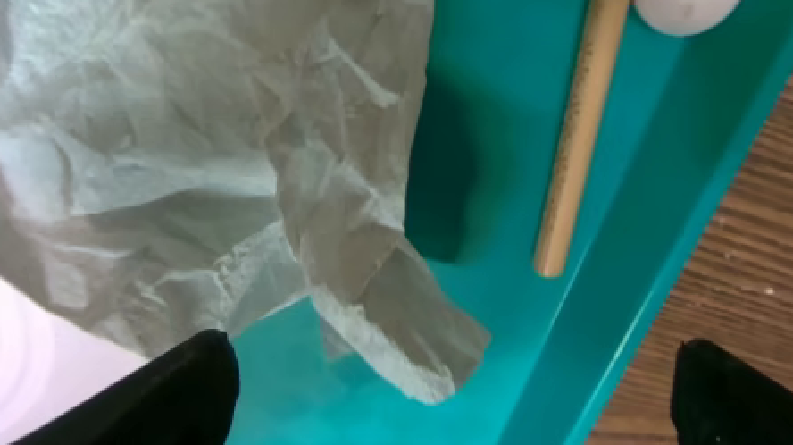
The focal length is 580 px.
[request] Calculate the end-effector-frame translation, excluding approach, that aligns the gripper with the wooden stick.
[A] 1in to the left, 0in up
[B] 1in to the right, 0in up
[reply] [B] 1in to the right, 0in up
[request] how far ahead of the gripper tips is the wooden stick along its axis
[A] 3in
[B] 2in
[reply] [B] 2in
